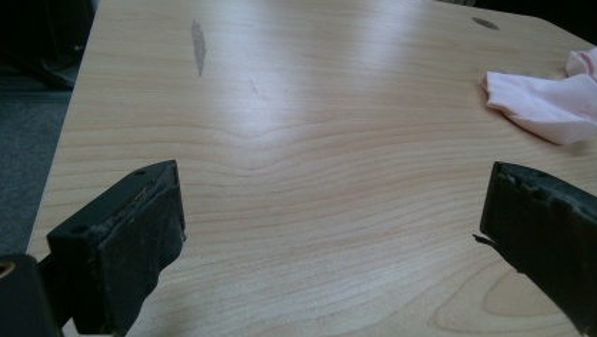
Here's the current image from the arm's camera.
the surface at 433,270 to the surface at 294,187 straight line ... 7.6 centimeters
the surface at 9,194 camera range ... 76.9 centimeters
depth to the surface at 357,209 ... 15.9 centimeters
viewer distance to the surface at 433,270 ... 14.3 centimeters
